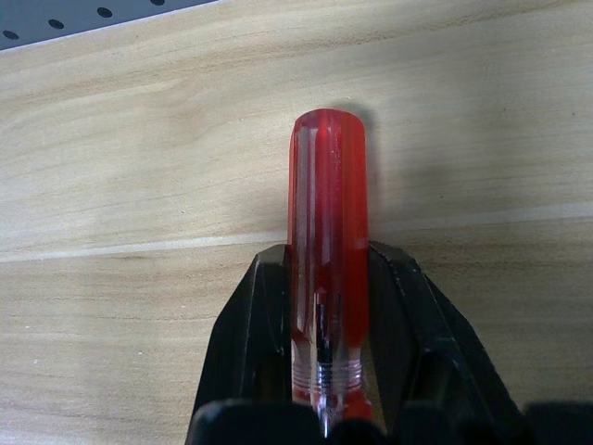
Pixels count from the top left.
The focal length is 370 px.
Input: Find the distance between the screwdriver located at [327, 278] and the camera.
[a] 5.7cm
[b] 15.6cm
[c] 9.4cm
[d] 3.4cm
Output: c
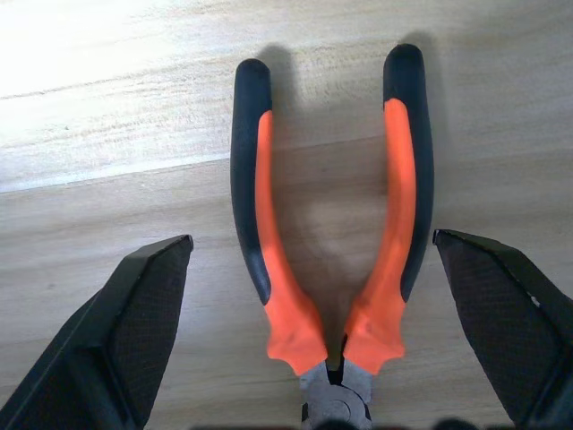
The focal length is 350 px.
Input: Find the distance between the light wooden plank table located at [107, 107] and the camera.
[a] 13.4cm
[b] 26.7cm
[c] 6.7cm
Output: a
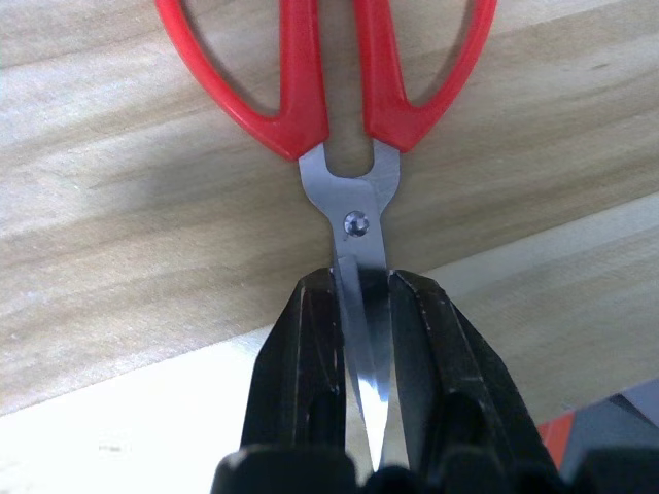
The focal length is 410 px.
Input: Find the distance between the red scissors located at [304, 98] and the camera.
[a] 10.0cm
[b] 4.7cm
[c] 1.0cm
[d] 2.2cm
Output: a
